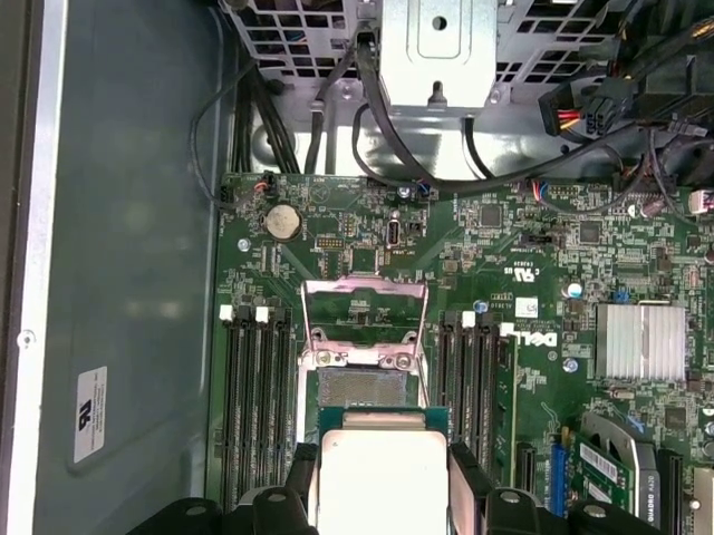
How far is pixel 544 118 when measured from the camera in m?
0.230

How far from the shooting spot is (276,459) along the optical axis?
257 millimetres

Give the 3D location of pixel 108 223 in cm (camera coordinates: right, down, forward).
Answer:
(-8.7, -1.7, 15.4)

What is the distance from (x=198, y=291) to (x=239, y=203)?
0.056 metres

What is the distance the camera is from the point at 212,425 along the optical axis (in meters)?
0.261

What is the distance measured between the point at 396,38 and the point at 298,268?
13.5 cm

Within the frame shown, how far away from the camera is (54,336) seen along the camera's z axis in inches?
4.78

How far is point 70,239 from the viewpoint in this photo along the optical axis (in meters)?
0.127

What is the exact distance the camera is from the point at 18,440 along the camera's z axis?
0.374 ft

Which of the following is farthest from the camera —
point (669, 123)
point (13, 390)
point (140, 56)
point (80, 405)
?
point (669, 123)

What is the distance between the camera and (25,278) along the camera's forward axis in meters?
0.116

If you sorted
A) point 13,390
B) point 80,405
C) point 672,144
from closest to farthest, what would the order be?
1. point 13,390
2. point 80,405
3. point 672,144

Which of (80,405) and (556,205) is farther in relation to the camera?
(556,205)

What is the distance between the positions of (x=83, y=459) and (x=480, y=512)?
13.2 centimetres

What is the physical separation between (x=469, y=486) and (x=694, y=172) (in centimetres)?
24.8

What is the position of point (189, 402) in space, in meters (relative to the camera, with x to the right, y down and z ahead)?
(-0.091, 0.071, 0.239)

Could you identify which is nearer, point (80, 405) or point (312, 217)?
point (80, 405)

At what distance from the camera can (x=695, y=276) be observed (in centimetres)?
25.5

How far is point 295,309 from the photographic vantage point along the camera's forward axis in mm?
263

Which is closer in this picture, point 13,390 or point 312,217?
point 13,390

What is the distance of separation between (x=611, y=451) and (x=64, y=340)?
22.8cm

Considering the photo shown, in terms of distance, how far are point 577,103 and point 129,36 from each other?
235mm

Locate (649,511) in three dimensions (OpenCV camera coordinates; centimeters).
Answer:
(12.3, 10.1, 18.4)
